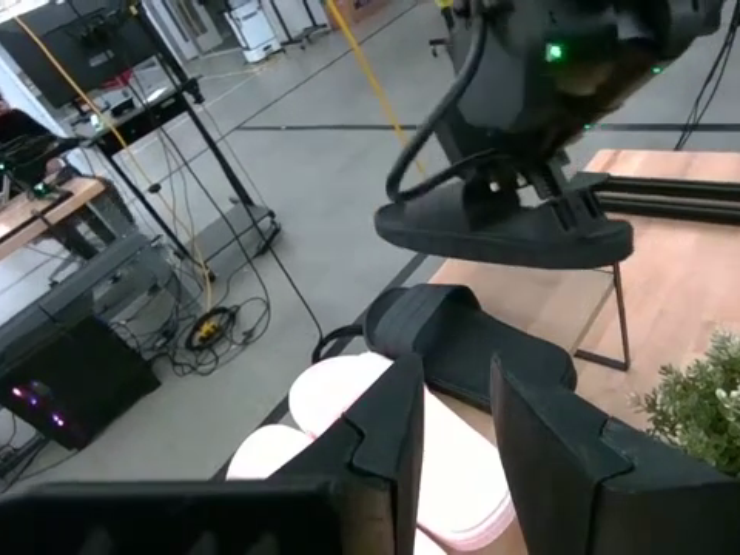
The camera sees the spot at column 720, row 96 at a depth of 230.5 cm.
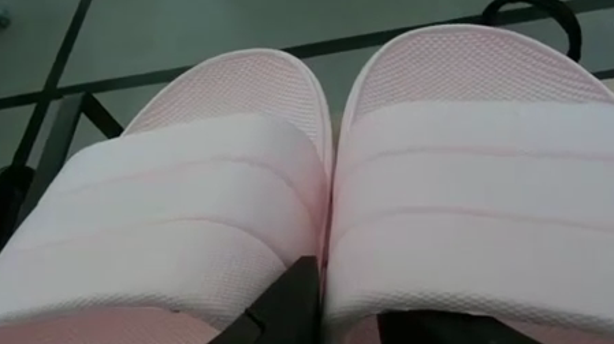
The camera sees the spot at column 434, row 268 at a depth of 8.0 cm.
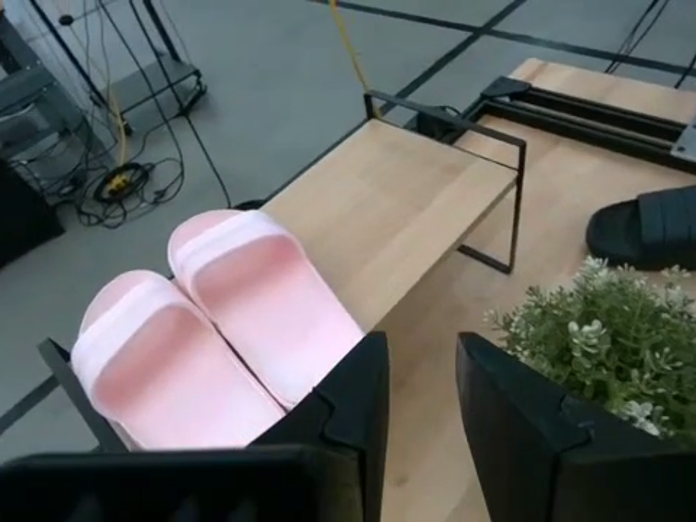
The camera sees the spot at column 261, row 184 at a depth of 220.3 cm.
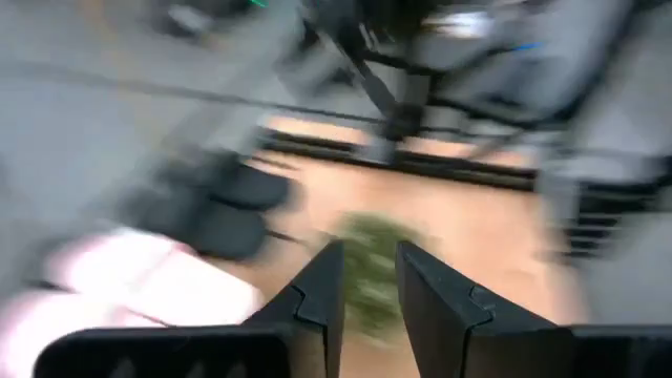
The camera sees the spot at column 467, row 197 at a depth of 73.6 cm.
